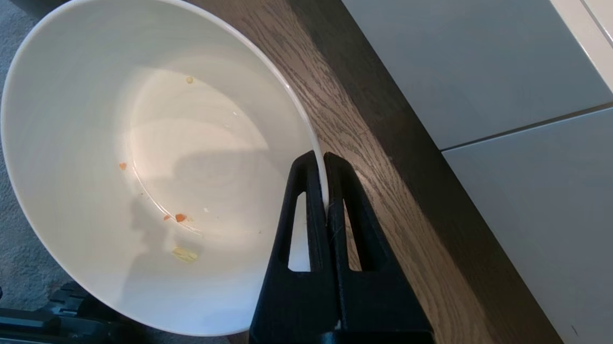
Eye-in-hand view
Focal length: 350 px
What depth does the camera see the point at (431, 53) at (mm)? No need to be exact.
443 mm
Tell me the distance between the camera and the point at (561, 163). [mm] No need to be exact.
354 mm
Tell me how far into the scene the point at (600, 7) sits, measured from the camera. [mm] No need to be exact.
283 mm
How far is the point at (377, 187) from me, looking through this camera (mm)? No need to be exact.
675 mm
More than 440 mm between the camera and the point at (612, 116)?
no
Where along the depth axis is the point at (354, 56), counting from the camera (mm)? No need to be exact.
692 mm
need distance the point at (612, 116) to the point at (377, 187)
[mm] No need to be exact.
413 mm
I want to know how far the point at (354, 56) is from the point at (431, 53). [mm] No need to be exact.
269 mm
